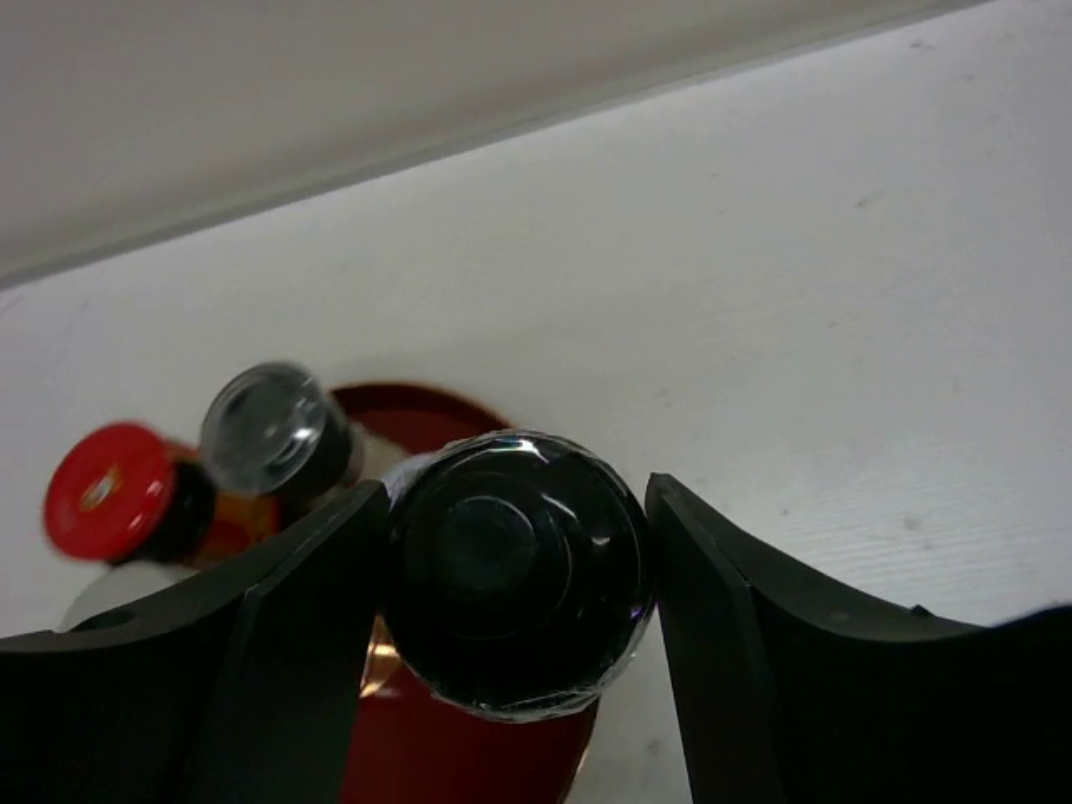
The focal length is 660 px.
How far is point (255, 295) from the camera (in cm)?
51.1
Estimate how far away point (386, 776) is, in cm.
34.5
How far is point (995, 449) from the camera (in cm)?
34.0
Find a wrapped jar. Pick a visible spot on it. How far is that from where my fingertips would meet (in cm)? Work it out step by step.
Where the fingertips would meet: at (516, 493), depth ≈ 14.9 cm
Wrapped jar: at (516, 578), depth ≈ 12.1 cm
Forward = object depth − fingertip depth = 12.1 − 14.9 = -2.8 cm
Right of the fingertips ≈ 0.1 cm
Down from the fingertips ≈ 1.2 cm
Distance = √(forward² + right² + down²) = √((-2.8)² + 0.1² + 1.2²) = 3.0 cm
